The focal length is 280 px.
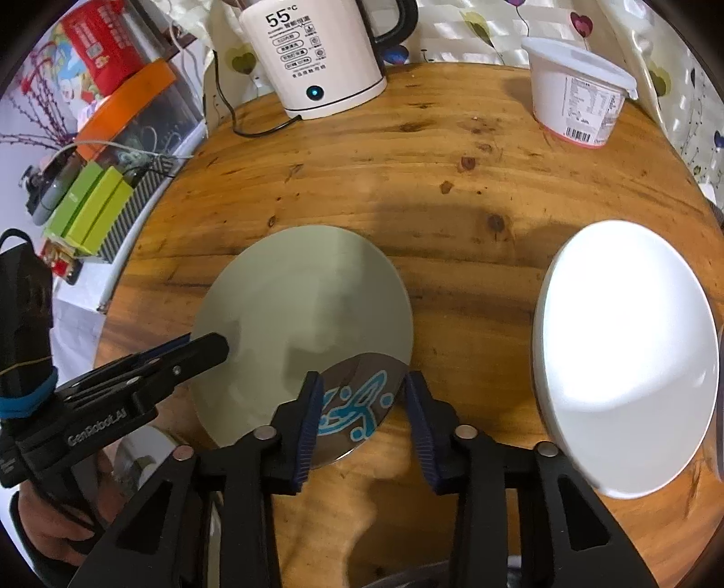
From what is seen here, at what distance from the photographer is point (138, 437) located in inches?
5.51

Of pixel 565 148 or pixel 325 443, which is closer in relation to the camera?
pixel 325 443

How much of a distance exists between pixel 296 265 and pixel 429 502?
16.0 cm

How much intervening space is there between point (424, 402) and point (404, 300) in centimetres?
5.5

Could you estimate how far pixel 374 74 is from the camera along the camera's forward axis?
0.254 metres

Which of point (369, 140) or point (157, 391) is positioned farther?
point (369, 140)

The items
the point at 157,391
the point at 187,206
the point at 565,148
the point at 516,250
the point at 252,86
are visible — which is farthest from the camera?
the point at 252,86

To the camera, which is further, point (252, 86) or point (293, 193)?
point (252, 86)

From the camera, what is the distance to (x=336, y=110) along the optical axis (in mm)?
271

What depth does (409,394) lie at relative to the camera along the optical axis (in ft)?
0.358

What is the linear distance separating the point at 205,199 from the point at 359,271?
0.244 meters

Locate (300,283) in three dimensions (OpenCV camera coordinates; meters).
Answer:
(-0.039, -0.015, 0.172)

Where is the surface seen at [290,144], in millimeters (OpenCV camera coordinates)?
(-80, -183, 268)

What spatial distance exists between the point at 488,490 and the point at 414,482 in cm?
8.2

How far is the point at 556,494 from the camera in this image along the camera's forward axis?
4.5cm

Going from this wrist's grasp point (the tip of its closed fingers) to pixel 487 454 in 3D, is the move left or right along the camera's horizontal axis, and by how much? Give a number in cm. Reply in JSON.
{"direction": "right", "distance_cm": 3.4}

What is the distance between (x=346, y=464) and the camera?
5.20 inches

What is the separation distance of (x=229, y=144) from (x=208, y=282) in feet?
0.834

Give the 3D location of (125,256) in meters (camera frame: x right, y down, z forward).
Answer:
(-0.402, -0.087, 0.340)

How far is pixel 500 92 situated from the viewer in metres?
0.229

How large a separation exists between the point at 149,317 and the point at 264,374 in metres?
0.178

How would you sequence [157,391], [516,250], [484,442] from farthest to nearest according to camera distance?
[516,250]
[157,391]
[484,442]

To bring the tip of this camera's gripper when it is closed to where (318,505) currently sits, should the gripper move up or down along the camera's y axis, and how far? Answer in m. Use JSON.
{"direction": "down", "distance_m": 0.074}

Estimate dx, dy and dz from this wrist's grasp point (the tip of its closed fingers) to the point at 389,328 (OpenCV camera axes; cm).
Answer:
(1.3, -2.6, 0.8)

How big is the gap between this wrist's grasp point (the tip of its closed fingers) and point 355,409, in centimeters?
1.3

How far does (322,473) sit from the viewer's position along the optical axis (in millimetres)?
133

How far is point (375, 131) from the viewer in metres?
0.237
